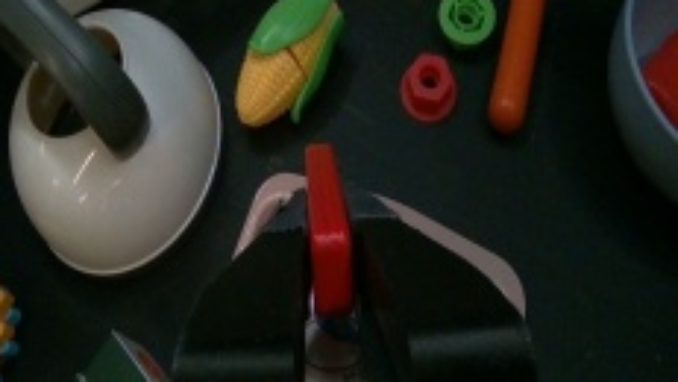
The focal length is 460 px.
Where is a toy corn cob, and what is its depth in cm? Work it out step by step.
Position in the image: (289, 54)
Opposite edges: (251, 39), (325, 67)
Size in the image = sqrt((325 - 251)^2 + (67 - 39)^2) = 79 px
Real size: about 4.5 cm
Depth = focal length * real size / size in the image = 460 * 4.5 / 79 = 26.2 cm
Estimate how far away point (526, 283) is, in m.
0.232
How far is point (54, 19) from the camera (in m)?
0.196
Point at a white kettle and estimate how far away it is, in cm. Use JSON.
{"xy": [110, 192], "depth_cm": 23.2}
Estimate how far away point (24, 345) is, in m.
0.262
